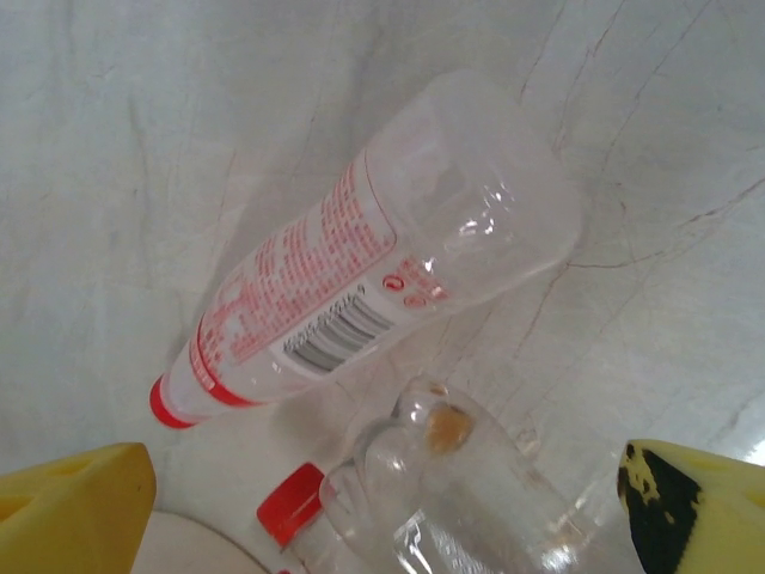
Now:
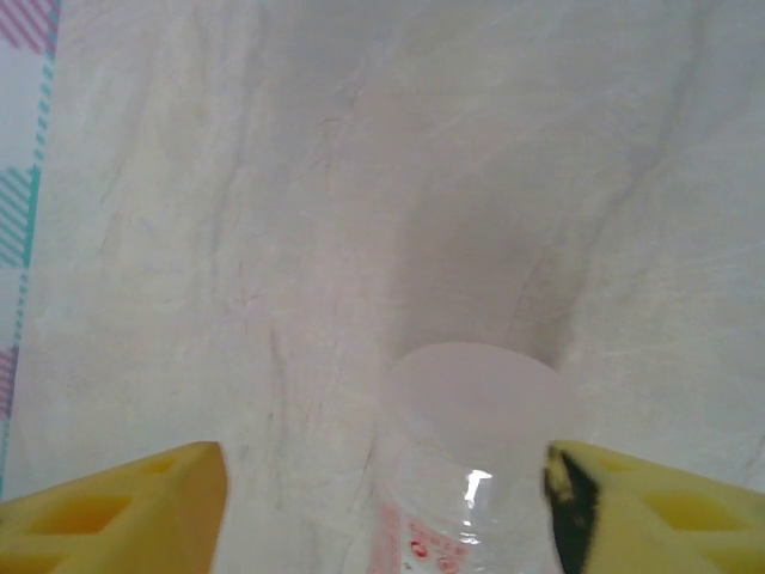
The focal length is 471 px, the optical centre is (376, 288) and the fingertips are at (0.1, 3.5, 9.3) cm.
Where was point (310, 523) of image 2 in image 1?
[175, 292]
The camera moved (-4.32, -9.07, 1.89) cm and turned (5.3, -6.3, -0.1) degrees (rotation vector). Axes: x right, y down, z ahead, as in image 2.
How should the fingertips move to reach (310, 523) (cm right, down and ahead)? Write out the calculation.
Match in image 1: (175, 292)
Lens distortion: small
Without the rotation = (175, 292) rotated by (-5.3, 6.3, 0.1) degrees = (233, 334)
Shift in y = 334 - 523 = -189 px
Pixels from centre = 334 - 288 = 46 px
Depth = (focal length × move down - pixels from centre × move ahead) / shift = (471 × (-9.07) - 46 × 1.89) / (-189) = (-4271.97 - 86.94) / (-189) = -4358.91 / (-189) = 23.1 cm
Right of the camera = (x - centre x) × depth / focal length = (310 - 376) × 23.1 / 471 = -3.2 cm
Down from the camera = (y - centre y) × depth / focal length = (523 - 288) × 23.1 / 471 = 11.5 cm
From the fingertips = (right, down, depth) - fingertips = (-3.2, 11.5, 23.1) - (0.1, 3.5, 9.3) = (-3.3, 8.0, 13.8) cm
Between the fingers? no
